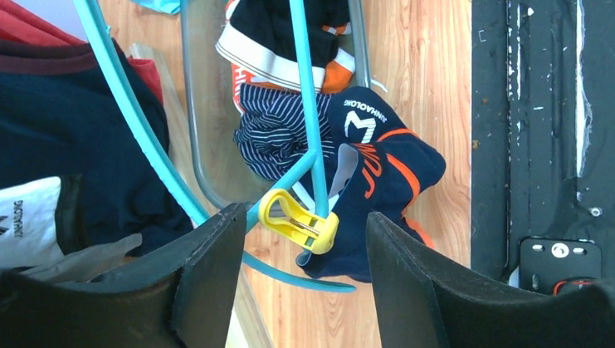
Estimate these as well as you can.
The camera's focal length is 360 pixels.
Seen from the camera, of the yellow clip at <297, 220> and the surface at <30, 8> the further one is the surface at <30, 8>.
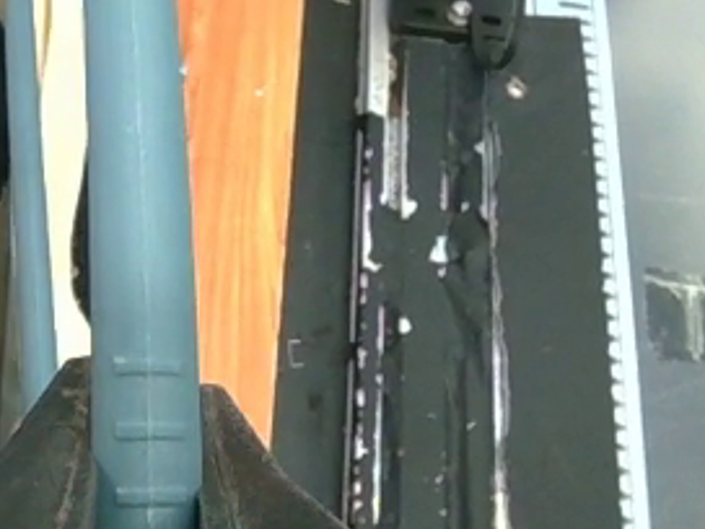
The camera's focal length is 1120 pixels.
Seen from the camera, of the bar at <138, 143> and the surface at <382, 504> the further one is the surface at <382, 504>.
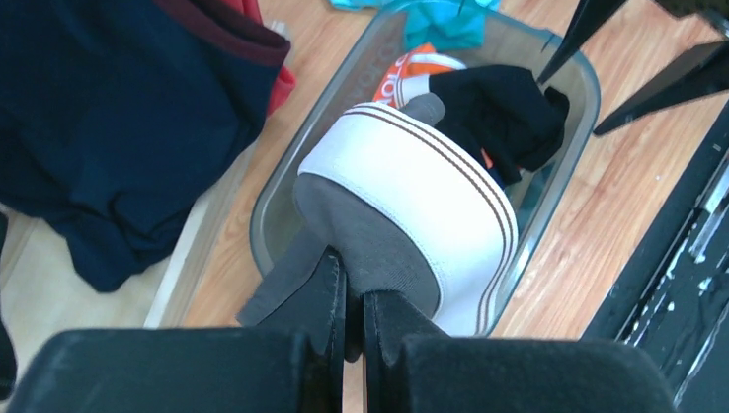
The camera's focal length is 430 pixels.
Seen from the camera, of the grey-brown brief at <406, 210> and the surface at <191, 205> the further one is the surface at <191, 205>.
